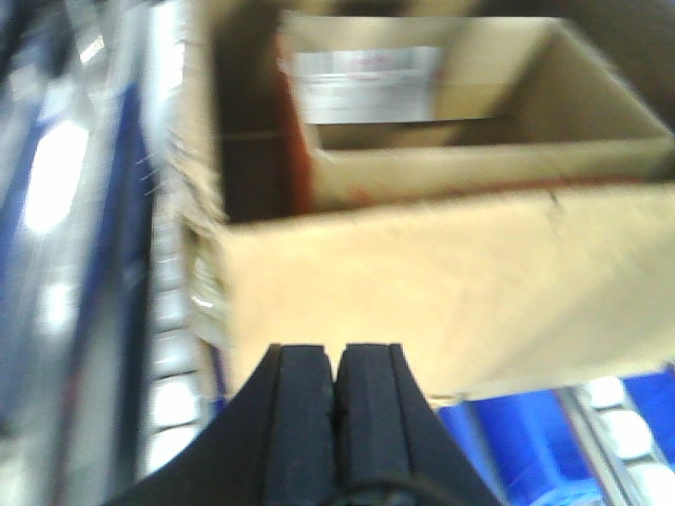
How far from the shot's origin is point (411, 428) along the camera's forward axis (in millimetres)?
81

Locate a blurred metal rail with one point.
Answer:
[164,264]

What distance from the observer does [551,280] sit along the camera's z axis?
251 millimetres

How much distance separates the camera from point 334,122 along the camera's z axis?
0.375 m

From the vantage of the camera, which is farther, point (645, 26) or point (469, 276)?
point (645, 26)

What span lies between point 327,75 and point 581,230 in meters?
0.203

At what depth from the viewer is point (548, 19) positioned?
0.386 meters

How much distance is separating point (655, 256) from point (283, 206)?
0.248 m

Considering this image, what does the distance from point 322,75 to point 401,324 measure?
19.0cm

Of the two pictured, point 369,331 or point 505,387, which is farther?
point 505,387

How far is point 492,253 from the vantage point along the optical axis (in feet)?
0.738

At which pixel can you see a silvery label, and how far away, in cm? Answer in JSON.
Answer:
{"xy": [363, 83], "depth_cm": 36.7}

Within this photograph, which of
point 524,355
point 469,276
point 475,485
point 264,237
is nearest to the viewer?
point 475,485

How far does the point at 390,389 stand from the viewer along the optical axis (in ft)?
0.293

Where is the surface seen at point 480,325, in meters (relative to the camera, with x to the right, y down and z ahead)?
(0.080, 0.049, 0.269)

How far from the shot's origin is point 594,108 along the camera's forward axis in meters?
0.360

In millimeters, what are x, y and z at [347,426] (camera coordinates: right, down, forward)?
(4, 31, 81)

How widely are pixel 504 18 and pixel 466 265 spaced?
23.5 cm

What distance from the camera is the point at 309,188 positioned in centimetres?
27.5
